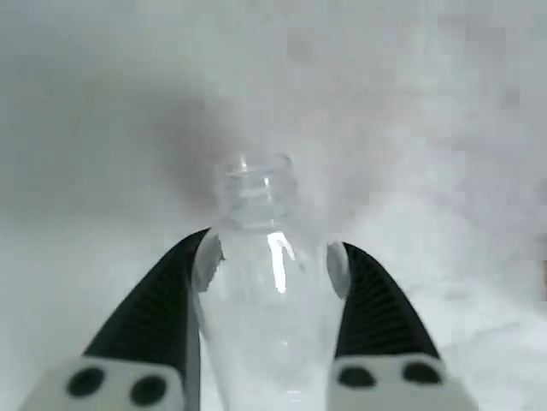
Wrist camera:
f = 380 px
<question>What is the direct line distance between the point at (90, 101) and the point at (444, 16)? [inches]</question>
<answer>4.1 inches</answer>
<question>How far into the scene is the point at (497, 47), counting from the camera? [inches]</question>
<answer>4.3 inches</answer>
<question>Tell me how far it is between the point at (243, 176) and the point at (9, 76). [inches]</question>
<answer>2.9 inches</answer>
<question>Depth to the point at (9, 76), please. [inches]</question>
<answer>4.3 inches</answer>
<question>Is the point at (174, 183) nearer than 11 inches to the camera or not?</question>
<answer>yes</answer>
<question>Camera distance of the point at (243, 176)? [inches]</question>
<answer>4.9 inches</answer>
